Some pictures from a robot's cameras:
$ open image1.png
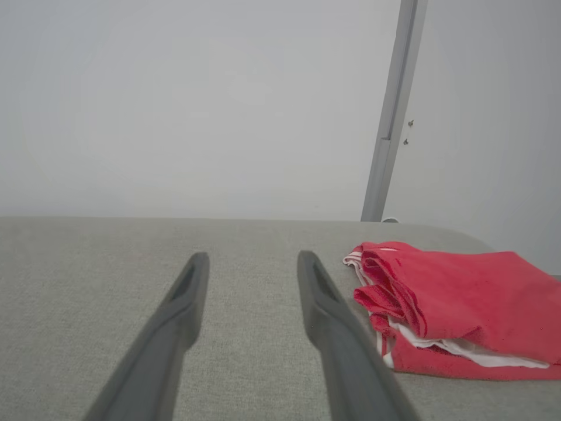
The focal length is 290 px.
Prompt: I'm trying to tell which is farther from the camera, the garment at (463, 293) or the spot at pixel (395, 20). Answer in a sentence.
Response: The spot at pixel (395, 20) is further.

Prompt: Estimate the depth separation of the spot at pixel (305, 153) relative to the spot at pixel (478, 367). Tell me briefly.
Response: About 14.8 in.

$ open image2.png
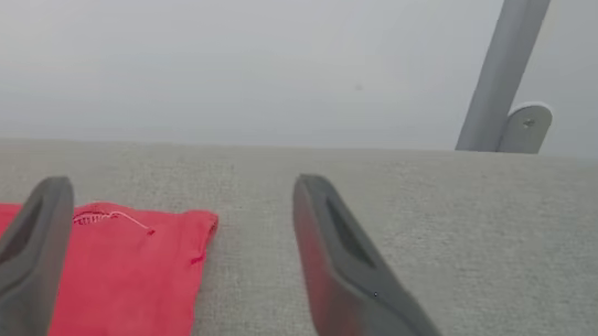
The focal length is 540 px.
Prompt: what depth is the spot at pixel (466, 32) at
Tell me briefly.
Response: Looks like 20.5 in.

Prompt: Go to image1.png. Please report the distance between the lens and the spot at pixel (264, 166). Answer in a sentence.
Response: It's 24.1 in away.

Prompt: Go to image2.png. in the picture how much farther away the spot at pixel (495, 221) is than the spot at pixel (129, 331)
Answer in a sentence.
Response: The gap is 3.9 in.

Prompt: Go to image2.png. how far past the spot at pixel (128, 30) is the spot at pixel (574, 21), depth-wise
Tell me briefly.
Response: Something like 3.9 in.

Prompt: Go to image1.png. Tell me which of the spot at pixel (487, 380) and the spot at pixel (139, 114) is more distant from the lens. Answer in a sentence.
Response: I'd go with the spot at pixel (139, 114).

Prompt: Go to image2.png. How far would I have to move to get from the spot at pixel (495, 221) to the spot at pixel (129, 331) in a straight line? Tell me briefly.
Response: Around 8.1 in.

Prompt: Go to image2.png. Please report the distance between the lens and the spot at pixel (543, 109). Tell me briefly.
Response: 24.9 in.

